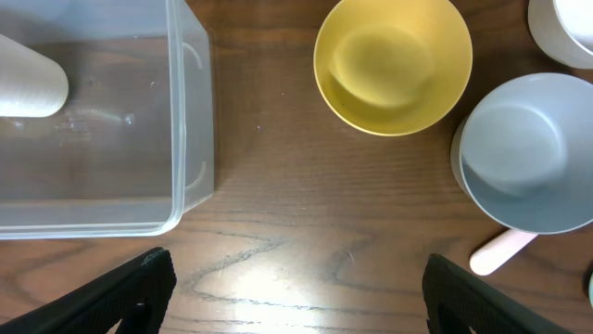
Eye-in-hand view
[request] To put the yellow bowl seen at (394, 44) at the container seen at (107, 162), which way in the frame must it move? Answer with up or down.
[reply] down
[request] To avoid a collision with the container seen at (107, 162), should the gripper sidestep left or right?
[reply] right
[request] Compared with the yellow bowl seen at (394, 44), is the container seen at (107, 162) further right or left in the photo?
[reply] left
